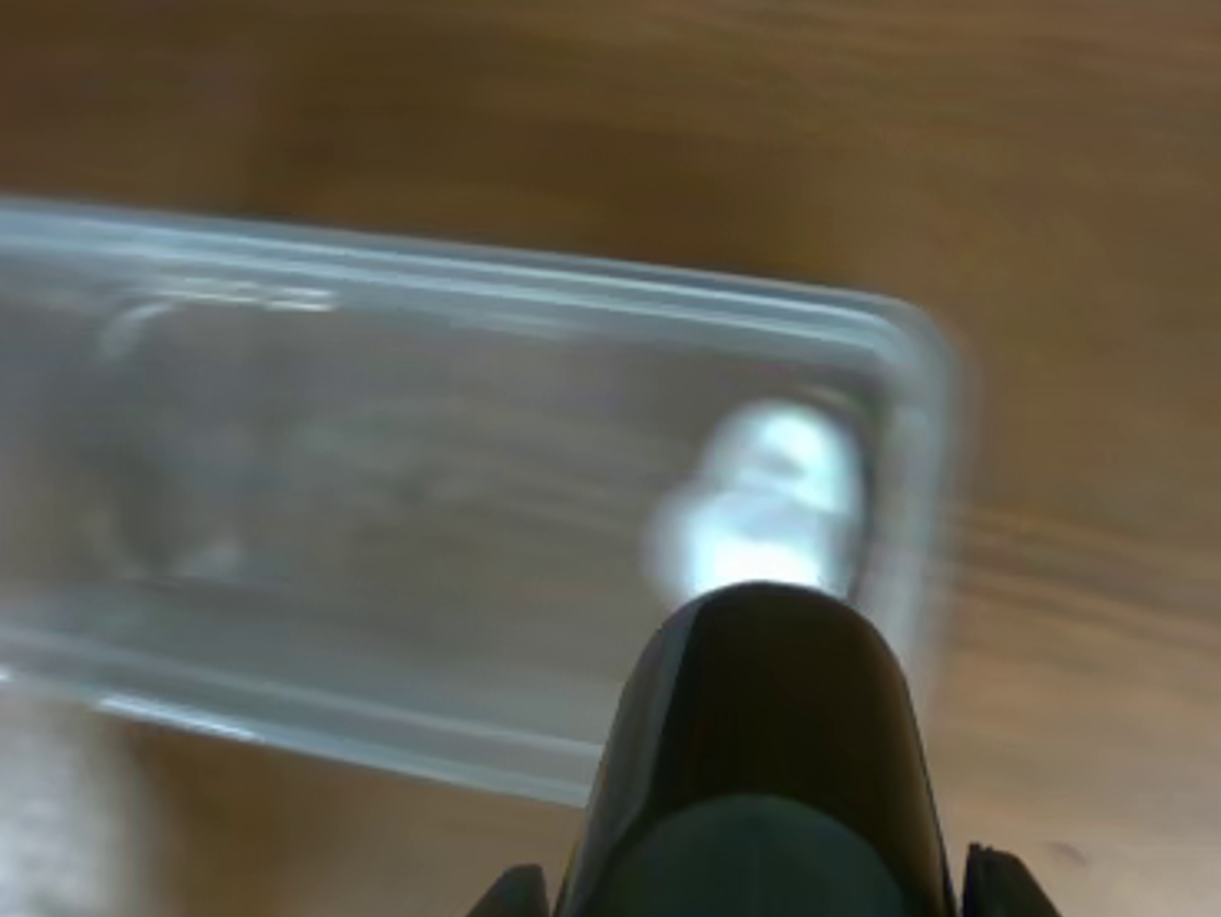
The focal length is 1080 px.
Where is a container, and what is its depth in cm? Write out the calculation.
Pixel: (312, 488)
Edges: (331, 755), (389, 239)
Apparent span = sqrt((389 - 331)^2 + (755 - 239)^2) = 519 px
Real span: about 18.7 cm
Distance from the camera = focal length * real span / apparent span = 1080 * 18.7 / 519 = 38.9 cm
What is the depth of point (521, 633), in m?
0.375
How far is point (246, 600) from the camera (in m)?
0.394
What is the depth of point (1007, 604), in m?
0.344
